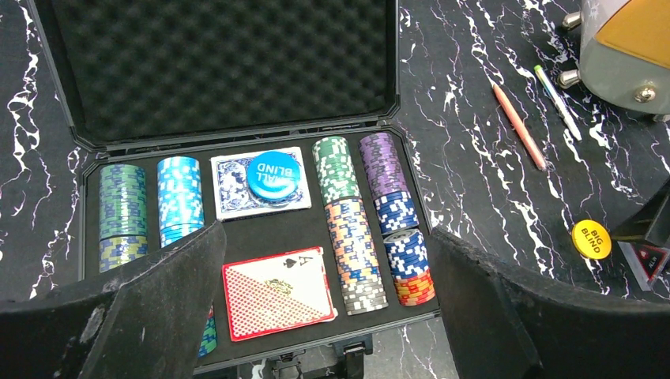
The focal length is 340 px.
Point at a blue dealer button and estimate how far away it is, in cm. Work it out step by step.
Pixel: (272, 173)
Opposite edges: (247, 176), (299, 176)
Size in pixels = 299 - 247 = 52 px
Physical size ≈ 4.9 cm
Depth = focal length × physical size / size in pixels = 340 × 4.9 / 52 = 32.0 cm
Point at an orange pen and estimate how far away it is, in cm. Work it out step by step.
Pixel: (528, 142)
Opposite edges: (494, 85), (545, 170)
Size in pixels = √((545 - 494)² + (170 - 85)²) = 99 px
Physical size ≈ 14.0 cm
Depth = focal length × physical size / size in pixels = 340 × 14.0 / 99 = 48.1 cm
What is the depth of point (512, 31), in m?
0.540
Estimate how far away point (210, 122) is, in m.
0.359
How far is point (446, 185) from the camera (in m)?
0.430
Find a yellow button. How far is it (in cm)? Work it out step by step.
Pixel: (592, 240)
Opposite edges: (582, 220), (601, 258)
Size in pixels = √((601 - 582)² + (258 - 220)²) = 42 px
Physical size ≈ 5.1 cm
Depth = focal length × physical size / size in pixels = 340 × 5.1 / 42 = 41.3 cm
